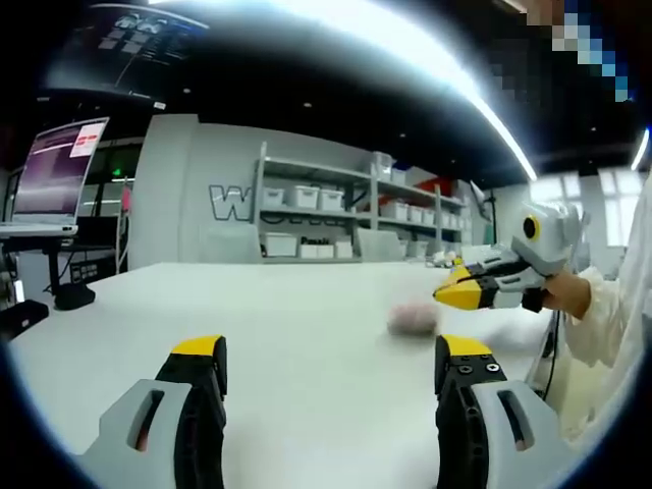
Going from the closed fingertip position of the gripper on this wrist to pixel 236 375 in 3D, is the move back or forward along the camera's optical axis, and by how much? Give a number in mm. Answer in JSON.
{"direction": "forward", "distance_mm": 25}

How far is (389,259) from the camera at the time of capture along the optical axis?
1.766 meters

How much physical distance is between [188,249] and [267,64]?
245.1 cm

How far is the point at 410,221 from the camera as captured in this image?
11.604 feet

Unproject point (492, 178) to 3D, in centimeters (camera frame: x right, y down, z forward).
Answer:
(444.7, -179.1, 445.3)

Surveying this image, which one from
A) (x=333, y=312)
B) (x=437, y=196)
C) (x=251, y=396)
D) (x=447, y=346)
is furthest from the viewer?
(x=437, y=196)

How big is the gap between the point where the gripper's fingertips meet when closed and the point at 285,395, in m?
0.072

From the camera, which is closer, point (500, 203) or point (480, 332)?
point (480, 332)

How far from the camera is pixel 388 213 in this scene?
11.528ft

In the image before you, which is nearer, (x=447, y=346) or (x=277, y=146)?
(x=447, y=346)

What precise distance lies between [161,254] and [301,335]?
2.738m

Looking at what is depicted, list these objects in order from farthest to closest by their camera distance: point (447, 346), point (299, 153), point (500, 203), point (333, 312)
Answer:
point (500, 203)
point (299, 153)
point (333, 312)
point (447, 346)

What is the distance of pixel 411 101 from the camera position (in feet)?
7.800

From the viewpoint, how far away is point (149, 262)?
1977 mm

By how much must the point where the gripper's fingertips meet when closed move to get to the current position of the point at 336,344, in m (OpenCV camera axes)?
(0.011, 0.067, 0.109)

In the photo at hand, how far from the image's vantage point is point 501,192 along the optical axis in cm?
445.0

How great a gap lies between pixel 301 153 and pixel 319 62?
161.3 cm

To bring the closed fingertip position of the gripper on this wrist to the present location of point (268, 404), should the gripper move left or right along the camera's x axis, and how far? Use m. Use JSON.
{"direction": "left", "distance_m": 0.041}

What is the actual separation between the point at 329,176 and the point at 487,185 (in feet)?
16.749

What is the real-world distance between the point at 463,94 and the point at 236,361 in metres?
3.435

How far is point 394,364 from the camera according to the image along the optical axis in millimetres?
183

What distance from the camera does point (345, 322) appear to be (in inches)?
12.27

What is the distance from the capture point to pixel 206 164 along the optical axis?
2511 mm

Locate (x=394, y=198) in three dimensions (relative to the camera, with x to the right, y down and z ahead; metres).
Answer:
(1.269, -0.901, 4.014)

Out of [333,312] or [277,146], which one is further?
[277,146]

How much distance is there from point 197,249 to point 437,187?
4353 millimetres

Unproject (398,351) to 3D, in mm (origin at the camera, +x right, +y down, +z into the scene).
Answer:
(76, 118, 209)
